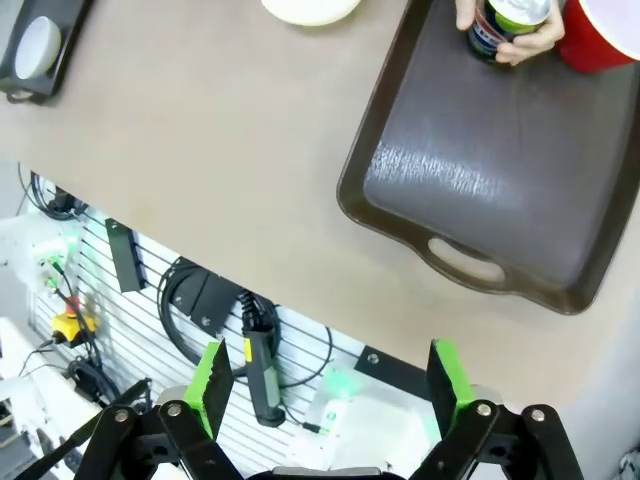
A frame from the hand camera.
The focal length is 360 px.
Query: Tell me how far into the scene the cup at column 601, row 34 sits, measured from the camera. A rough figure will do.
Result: That's 7 in.
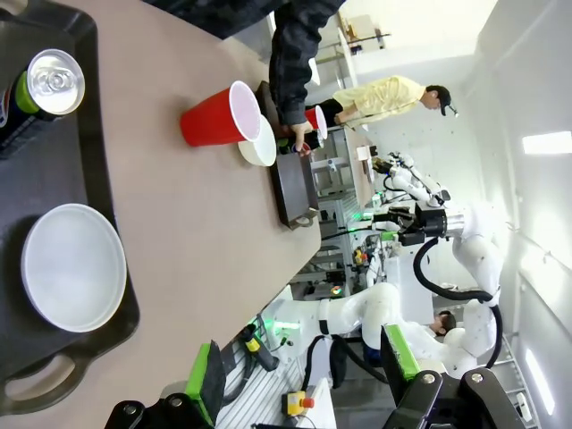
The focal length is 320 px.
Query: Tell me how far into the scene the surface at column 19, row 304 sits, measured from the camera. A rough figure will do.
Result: That's 9 in.
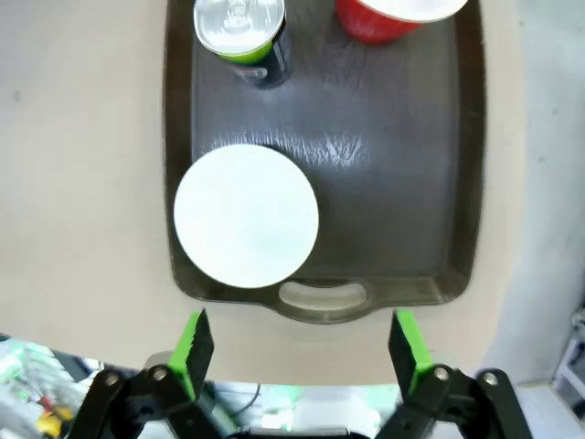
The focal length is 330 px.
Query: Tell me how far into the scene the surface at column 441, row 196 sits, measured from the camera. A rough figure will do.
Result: That's 12 in.
